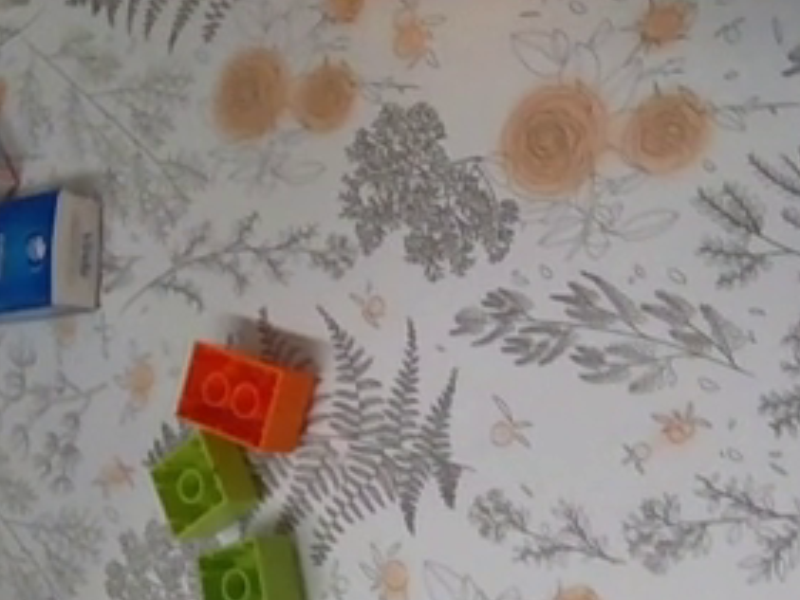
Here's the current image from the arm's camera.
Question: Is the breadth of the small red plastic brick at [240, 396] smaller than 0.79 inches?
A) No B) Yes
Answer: A)

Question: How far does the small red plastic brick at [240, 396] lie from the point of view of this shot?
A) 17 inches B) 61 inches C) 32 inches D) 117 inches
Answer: A)

